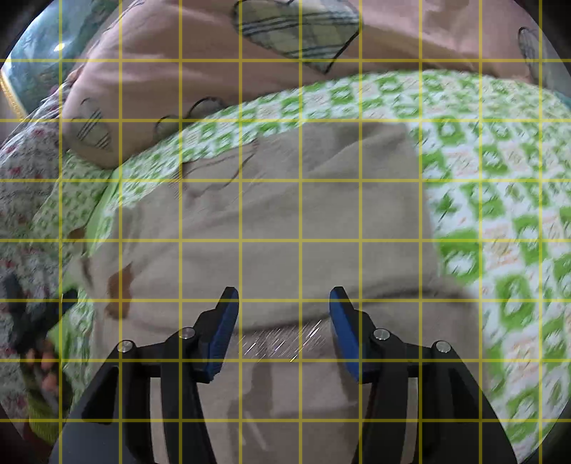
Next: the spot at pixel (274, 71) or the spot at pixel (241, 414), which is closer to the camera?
The spot at pixel (241, 414) is the nearer one.

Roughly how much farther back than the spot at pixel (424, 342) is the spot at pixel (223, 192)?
6.7 inches.

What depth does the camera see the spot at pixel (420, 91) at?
That's 9.1 inches.

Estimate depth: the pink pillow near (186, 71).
It's roughly 12.0 inches from the lens.

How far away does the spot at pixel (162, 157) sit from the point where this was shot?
Looks like 16.3 inches.

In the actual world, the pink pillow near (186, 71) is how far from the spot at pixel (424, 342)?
Close to 20.3 inches.

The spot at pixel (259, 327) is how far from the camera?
About 6.3 inches.

